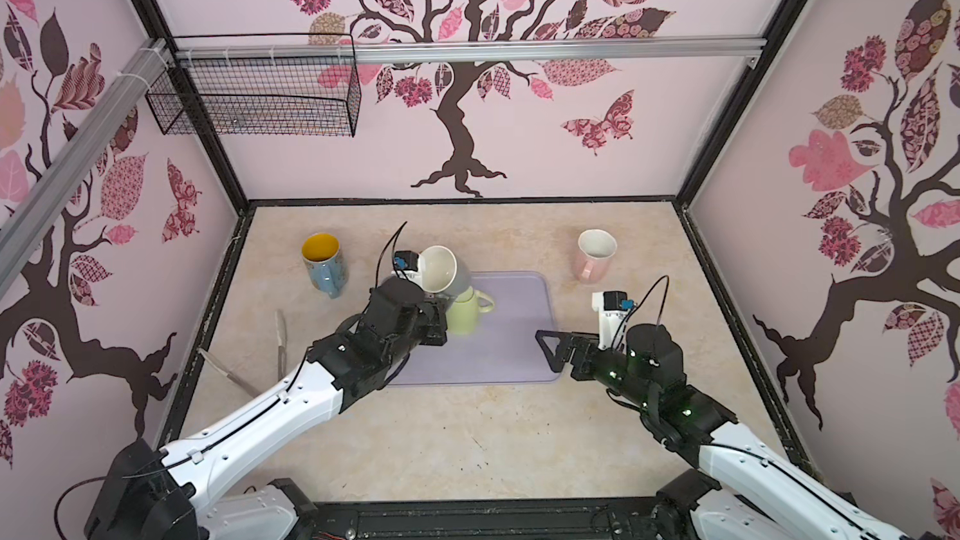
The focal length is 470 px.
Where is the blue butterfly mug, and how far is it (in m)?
(325, 266), 0.984 m
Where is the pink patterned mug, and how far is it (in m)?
(591, 260), 0.987 m
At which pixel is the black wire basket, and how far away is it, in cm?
(264, 85), 96.4 cm
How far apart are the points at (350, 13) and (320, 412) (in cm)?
73.8
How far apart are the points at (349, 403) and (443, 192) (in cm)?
77.6
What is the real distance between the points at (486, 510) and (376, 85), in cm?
86.4
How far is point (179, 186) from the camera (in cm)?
100.3
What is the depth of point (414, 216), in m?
1.217
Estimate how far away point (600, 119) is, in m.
1.118
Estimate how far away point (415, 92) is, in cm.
104.5
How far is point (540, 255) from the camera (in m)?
1.126
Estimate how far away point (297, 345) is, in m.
0.986
